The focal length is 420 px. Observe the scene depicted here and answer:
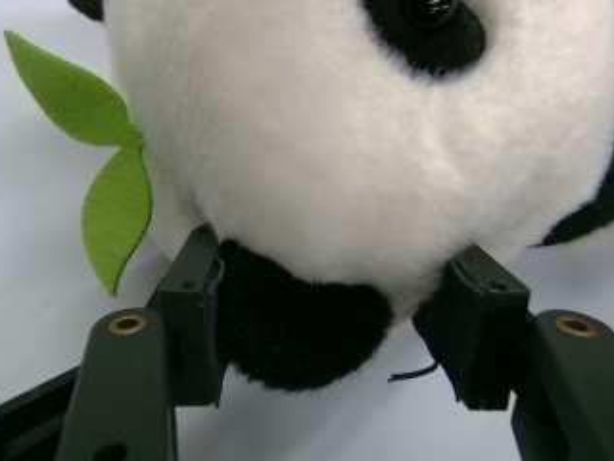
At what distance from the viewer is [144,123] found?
0.096 metres

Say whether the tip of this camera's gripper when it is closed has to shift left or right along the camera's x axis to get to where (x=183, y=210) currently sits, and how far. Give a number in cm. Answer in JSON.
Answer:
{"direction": "left", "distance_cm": 3.6}

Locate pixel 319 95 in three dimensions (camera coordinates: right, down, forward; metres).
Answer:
(0.003, -0.030, 0.093)

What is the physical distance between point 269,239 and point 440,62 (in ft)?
0.186

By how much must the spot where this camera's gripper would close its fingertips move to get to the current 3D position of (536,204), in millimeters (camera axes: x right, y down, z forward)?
(57, -15, 0)

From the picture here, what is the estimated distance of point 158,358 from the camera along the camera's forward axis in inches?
2.44

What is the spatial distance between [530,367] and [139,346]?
0.208 ft

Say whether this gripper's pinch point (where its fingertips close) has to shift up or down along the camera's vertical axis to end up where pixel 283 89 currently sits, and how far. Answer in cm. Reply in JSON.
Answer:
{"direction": "up", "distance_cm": 3.9}

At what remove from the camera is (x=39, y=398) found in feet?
0.207

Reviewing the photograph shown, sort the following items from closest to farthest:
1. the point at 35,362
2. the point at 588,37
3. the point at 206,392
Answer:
the point at 206,392, the point at 588,37, the point at 35,362

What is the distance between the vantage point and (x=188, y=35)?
97 mm

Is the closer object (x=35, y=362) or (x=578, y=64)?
(x=578, y=64)

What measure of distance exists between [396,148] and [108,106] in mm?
69

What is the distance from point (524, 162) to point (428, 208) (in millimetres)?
29

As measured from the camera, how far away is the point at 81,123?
102 mm

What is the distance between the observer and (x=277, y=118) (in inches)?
3.68

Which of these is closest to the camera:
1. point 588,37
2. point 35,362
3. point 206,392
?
point 206,392

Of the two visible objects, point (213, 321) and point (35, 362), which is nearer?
point (213, 321)

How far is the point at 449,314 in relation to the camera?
83 mm

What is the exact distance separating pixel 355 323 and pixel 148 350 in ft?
0.184

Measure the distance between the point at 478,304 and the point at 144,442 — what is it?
56 mm

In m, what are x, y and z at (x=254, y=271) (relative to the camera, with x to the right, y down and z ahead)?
(-0.011, 0.009, 0.087)

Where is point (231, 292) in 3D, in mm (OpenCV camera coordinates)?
(-16, 13, 85)

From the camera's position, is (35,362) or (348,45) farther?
(35,362)

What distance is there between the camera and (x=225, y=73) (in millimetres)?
96

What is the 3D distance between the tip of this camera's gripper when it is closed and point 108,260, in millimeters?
60

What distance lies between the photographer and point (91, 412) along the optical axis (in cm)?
5.2
